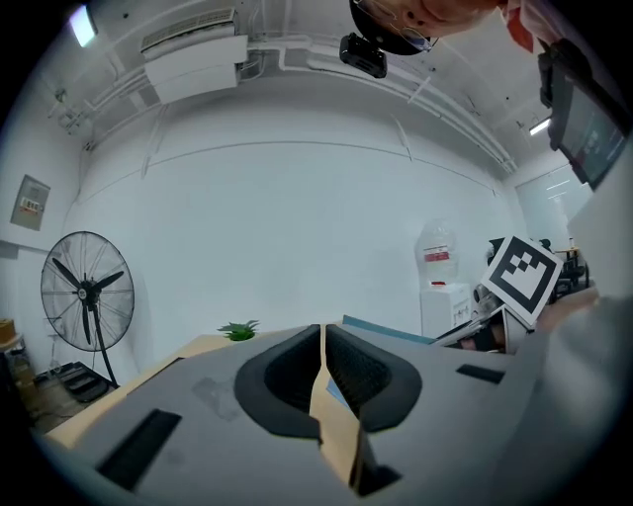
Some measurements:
Give the depth of pixel (403, 162) relative to the camera. Tell me briefly.
Answer:
120.8 centimeters, roughly.
Give the depth of pixel (273, 190) relative to the camera. Tell me briefly.
Answer:
93.0 centimeters, roughly.
Give the depth of pixel (306, 204) relative to the camera. Tell me briefly.
Answer:
95.6 centimeters, roughly.
Give the depth of pixel (318, 155) relative to the camera. Tell me briefly.
Answer:
103.6 centimeters, roughly.
Give the depth of pixel (272, 196) relative to the camera. Tell me briefly.
Answer:
92.3 centimeters, roughly.
Give the depth of pixel (449, 232) relative to the camera. Tell me briefly.
Answer:
85.5 centimeters, roughly.
Report the depth value at pixel (421, 139). Tell me briefly.
Answer:
I'd say 137.2 centimeters.
Estimate, in the real 3D scene, the distance from pixel (318, 155) to pixel (273, 190). Tell me briefly.
Answer:
They're about 46.2 centimeters apart.
